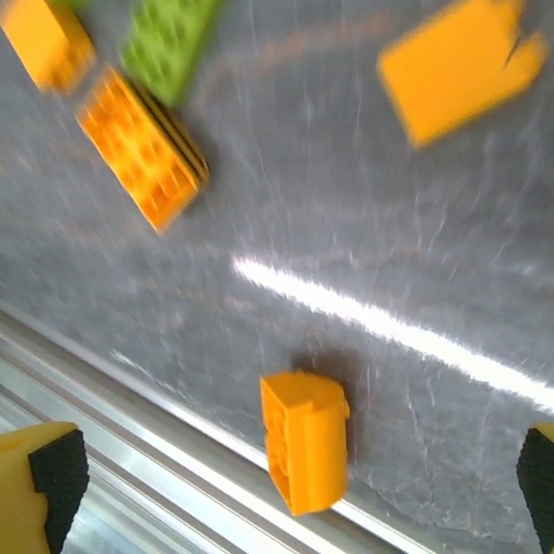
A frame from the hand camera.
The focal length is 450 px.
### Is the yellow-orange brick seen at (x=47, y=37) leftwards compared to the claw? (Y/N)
Y.

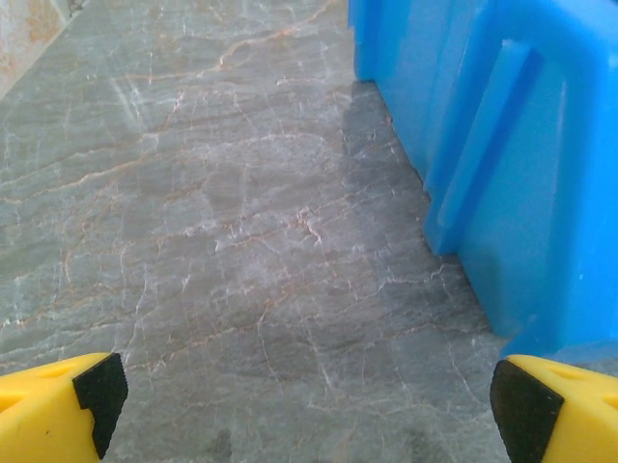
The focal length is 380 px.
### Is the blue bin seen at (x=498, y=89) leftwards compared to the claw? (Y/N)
N.

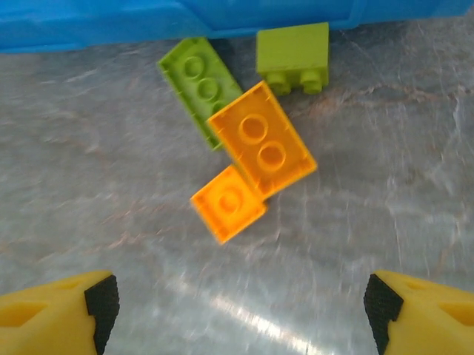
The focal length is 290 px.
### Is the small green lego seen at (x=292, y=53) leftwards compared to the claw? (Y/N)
N.

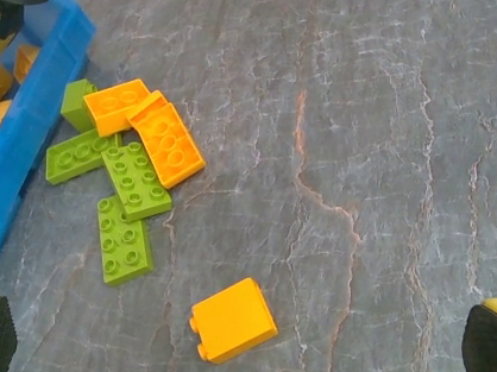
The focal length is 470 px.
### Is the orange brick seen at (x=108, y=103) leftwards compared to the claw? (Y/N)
Y.

